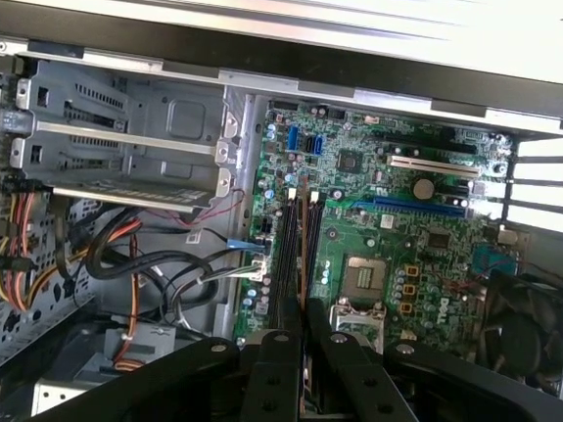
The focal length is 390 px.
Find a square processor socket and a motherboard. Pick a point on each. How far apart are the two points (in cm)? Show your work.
Square processor socket: pixel (363, 282), depth ≈ 37.8 cm
Motherboard: pixel (404, 192), depth ≈ 37.4 cm
Difference across the image ≈ 9.6 cm
Depth difference = 37.8 - 37.4 = 0.4 cm
Distance = sqrt(difference across the image^2 + depth difference^2) = sqrt(9.6^2 + 0.4^2) = 9.6 cm
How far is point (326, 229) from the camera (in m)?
0.374
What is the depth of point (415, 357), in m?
0.100
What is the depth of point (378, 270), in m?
0.376
